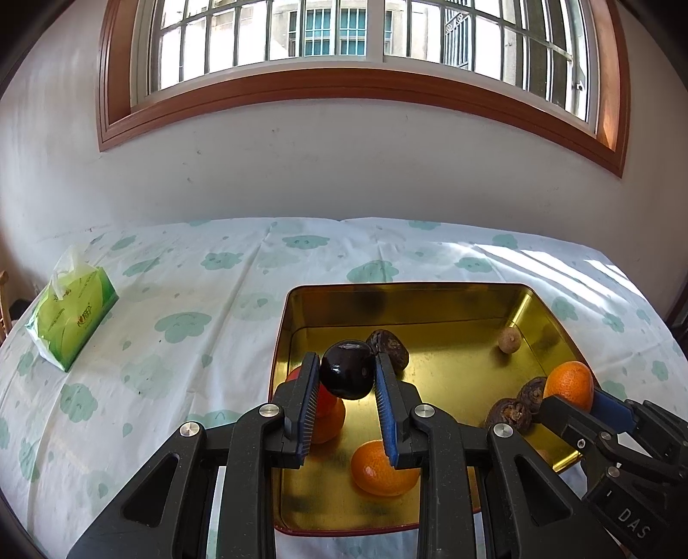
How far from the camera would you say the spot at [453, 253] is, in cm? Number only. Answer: 36.7
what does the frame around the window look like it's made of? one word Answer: Wood
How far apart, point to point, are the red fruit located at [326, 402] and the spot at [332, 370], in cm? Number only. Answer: 3.7
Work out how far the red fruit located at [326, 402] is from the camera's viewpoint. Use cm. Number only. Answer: 13.5
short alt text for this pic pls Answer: Robot gripper over a table by a window
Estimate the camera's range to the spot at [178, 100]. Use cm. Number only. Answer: 38.6
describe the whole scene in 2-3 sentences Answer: A black gripper holds a shiny dark round item over a gold tray containing orange fruit and a few wrinkled brown pieces. The tray sits on a white tablecloth with pale green cloud shapes, with a green tissue pack off to the left. A barred window is set in the white wall behind, and a second gripper at the right is by an orange fruit.
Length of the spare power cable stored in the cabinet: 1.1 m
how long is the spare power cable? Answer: The spare power cable is 1.1 m long.
